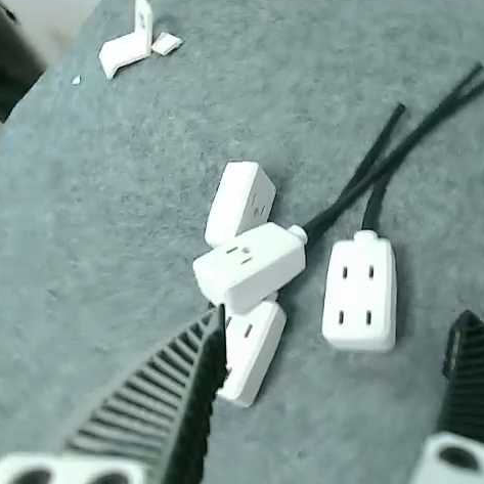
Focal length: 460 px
Determine whether the white double outlet socket is wider than 40 mm. Write 1 for yes and 0 for no. 0
How long is the white double outlet socket? about 51 mm
What's the distance to the white double outlet socket from the camera position? about 184 mm
